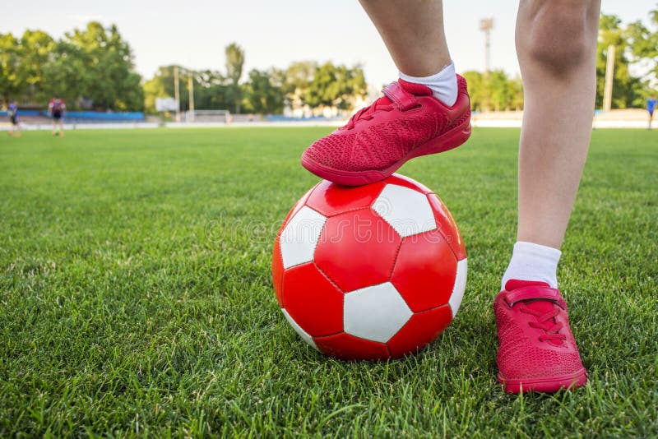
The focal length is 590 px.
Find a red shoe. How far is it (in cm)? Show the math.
Pixel: (391, 134)
Edge pixels: (307, 168), (470, 103)
Apparent span = √((470 - 307)² + (168 - 103)²) = 175 px
Physical span ≈ 20.0 cm
Depth = focal length · physical span / apparent span = 590 · 20.0 / 175 = 67.4 cm
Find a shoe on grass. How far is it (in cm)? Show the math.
Pixel: (535, 339)
Edge pixels: (517, 280), (550, 392)
Apparent span = √((550 - 517)² + (392 - 280)²) = 117 px
Physical span ≈ 12.3 cm
Depth = focal length · physical span / apparent span = 590 · 12.3 / 117 = 62.0 cm
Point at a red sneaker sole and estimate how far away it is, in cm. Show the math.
Pixel: (381, 175)
Edge pixels: (317, 175), (470, 136)
Apparent span = √((470 - 317)² + (175 - 136)²) = 158 px
Physical span ≈ 18.2 cm
Depth = focal length · physical span / apparent span = 590 · 18.2 / 158 = 68.0 cm
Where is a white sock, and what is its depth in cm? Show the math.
Pixel: (439, 84)
Edge pixels: (399, 72), (456, 89)
Apparent span = √((456 - 399)² + (89 - 72)²) = 59 px
Physical span ≈ 6.8 cm
Depth = focal length · physical span / apparent span = 590 · 6.8 / 59 = 68.0 cm
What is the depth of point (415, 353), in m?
0.685
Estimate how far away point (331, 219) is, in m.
0.666
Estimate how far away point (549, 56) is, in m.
0.635
